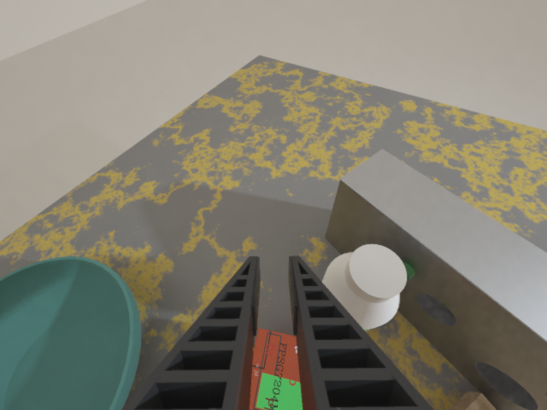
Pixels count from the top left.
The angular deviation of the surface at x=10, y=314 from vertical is 43°.
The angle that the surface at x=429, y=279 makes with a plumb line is 0°.
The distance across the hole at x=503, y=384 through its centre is 3.2 centimeters.
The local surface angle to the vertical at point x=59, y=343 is 90°.
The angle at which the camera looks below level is 56°.
